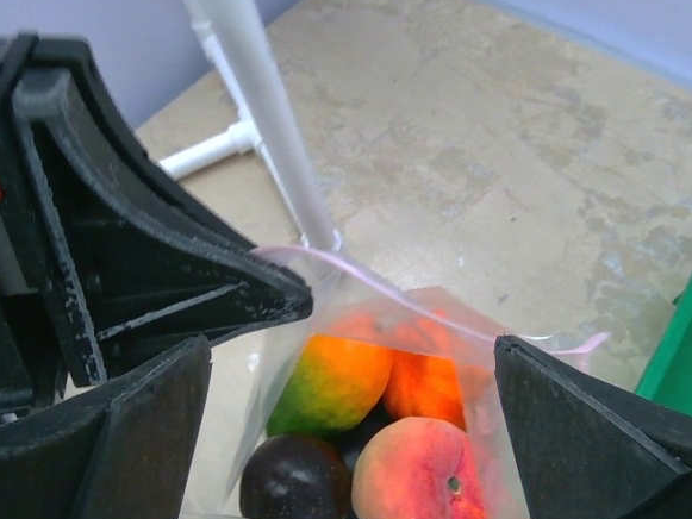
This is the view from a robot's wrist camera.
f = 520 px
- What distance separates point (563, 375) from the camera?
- Roughly 0.106 metres.
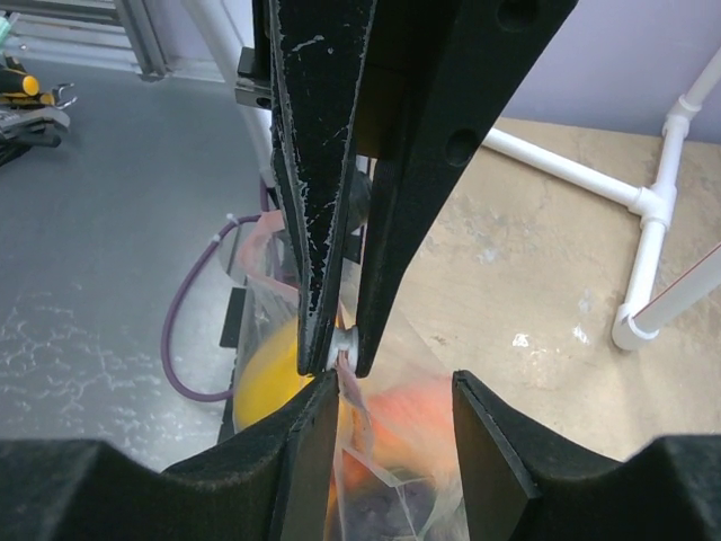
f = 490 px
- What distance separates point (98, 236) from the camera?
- Roughly 0.554 metres.
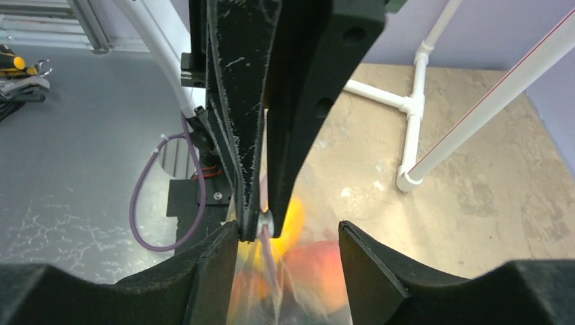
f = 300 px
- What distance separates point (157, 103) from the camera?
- Roughly 0.571 metres.
